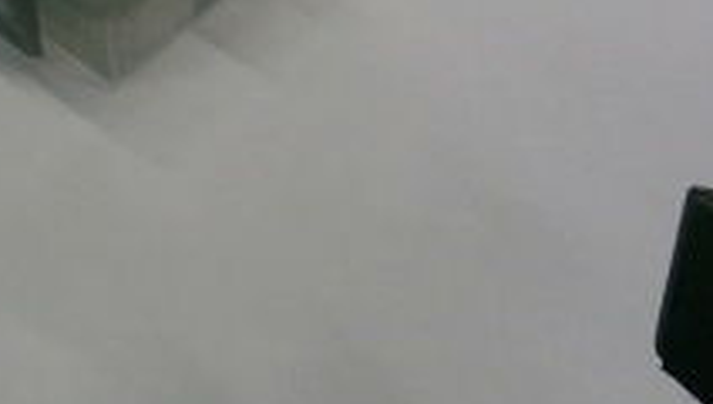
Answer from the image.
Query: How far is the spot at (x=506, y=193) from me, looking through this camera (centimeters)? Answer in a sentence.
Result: The camera is separated from the spot at (x=506, y=193) by 21.8 centimeters.
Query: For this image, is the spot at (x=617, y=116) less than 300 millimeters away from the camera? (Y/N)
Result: Y
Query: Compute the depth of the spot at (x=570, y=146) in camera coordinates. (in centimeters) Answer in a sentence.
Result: Along the camera's viewing axis, the spot at (x=570, y=146) is 23.1 centimeters out.
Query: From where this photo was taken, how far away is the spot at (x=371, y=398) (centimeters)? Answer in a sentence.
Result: The distance between the lens and the spot at (x=371, y=398) is 18.2 centimeters.
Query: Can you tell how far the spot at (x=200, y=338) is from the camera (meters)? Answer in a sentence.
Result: From where the picture was taken, the spot at (x=200, y=338) is about 0.180 meters away.
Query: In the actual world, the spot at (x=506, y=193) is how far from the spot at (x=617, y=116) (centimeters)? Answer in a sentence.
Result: The distance of the spot at (x=506, y=193) from the spot at (x=617, y=116) is about 4.9 centimeters.
